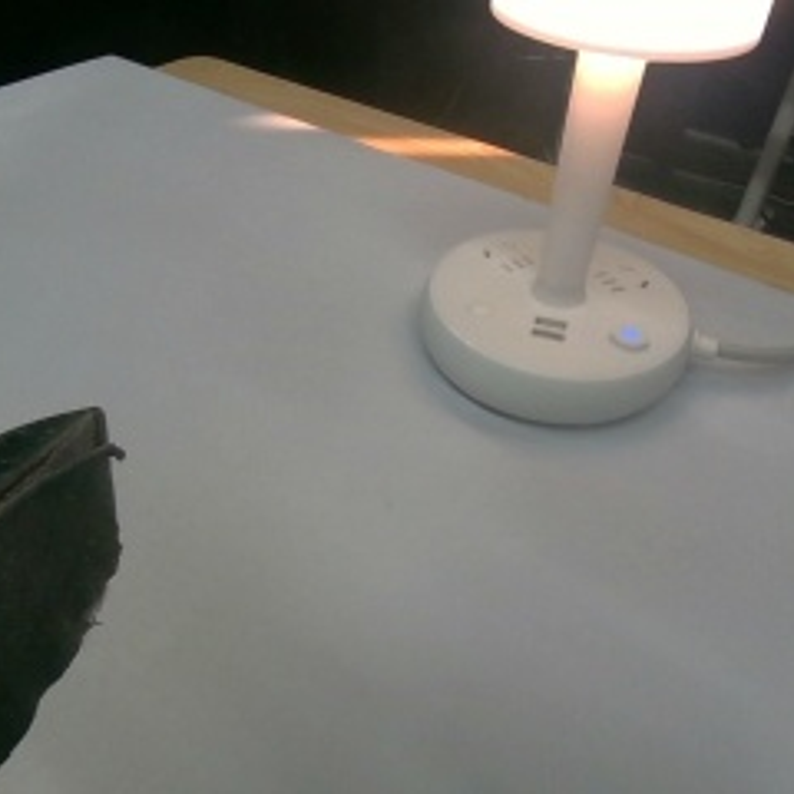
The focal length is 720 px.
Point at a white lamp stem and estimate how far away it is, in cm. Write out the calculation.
Pixel: (607, 81)
Edge pixels: (556, 172), (614, 186)
Size in pixels = √((614 − 556)² + (186 − 172)²) = 60 px
Actual size ≈ 2.2 cm
Depth = focal length × actual size ÷ size in pixels = 720 × 2.2 ÷ 60 = 26.4 cm
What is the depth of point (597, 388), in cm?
28.1
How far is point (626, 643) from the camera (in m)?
0.227
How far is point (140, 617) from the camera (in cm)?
22.8
